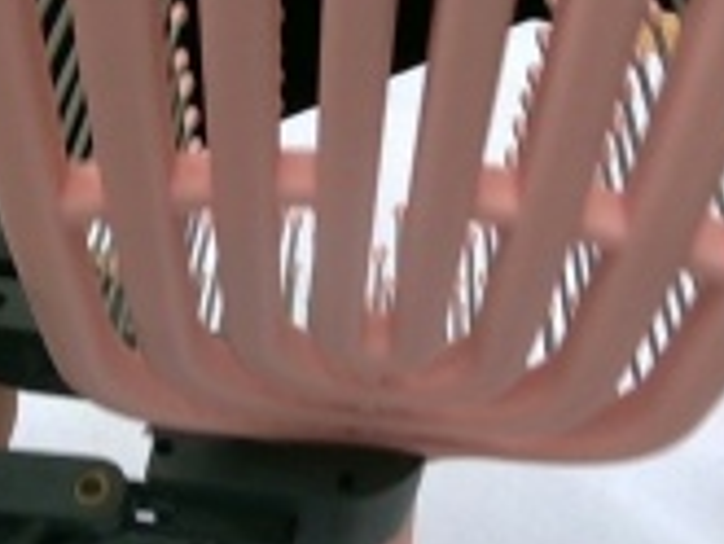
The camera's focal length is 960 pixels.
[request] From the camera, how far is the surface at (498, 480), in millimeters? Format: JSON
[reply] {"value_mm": 284}
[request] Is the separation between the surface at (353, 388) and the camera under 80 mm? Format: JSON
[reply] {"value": false}
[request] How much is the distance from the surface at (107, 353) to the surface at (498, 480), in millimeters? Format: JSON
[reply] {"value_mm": 189}
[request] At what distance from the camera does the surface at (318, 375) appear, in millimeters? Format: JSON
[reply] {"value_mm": 117}
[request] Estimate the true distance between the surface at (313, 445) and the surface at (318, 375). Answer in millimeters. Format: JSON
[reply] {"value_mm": 22}
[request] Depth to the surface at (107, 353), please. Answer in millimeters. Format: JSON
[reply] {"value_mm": 116}
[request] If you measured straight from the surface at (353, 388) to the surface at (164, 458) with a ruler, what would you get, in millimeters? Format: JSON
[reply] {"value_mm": 34}
